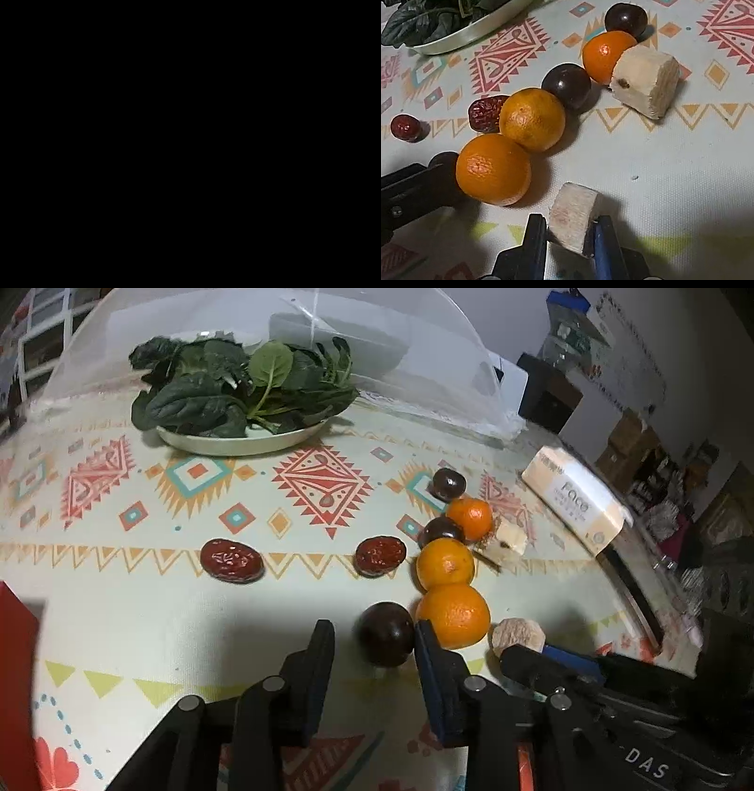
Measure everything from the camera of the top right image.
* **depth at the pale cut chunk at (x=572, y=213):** 0.12 m
